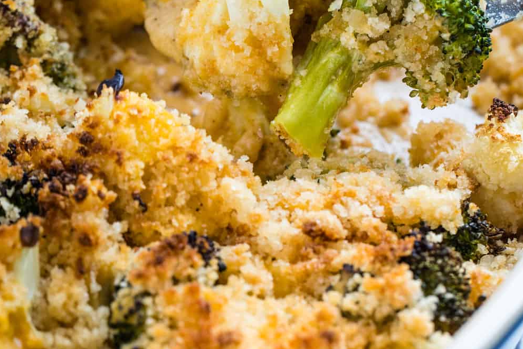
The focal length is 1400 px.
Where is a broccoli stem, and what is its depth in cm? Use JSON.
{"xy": [316, 95], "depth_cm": 28.5}
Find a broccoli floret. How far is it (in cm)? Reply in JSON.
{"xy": [387, 23], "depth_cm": 28.2}
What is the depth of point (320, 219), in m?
0.271
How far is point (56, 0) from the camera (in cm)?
33.0
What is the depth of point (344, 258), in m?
0.263
